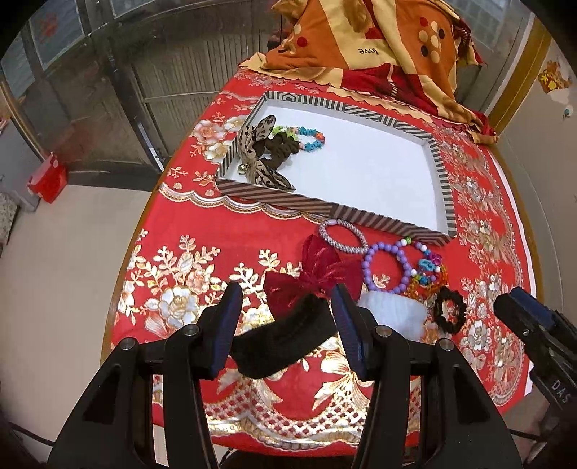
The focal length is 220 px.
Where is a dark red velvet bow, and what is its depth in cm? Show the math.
Pixel: (314, 274)
Opposite edges: (264, 284), (360, 260)
Size in the image = √((360 - 264)² + (284 - 260)²) = 99 px
Actual size ≈ 10.6 cm
Distance = focal length · actual size / size in the image = 220 · 10.6 / 99 = 23.6 cm
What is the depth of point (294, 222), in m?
0.27
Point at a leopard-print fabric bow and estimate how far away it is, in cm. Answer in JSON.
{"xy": [254, 157], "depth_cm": 28.6}
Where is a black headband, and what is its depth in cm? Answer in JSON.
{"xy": [284, 337], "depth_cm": 18.0}
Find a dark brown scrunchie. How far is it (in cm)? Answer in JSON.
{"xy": [284, 146], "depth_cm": 29.2}
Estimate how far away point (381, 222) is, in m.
0.25
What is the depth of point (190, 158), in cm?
30.2
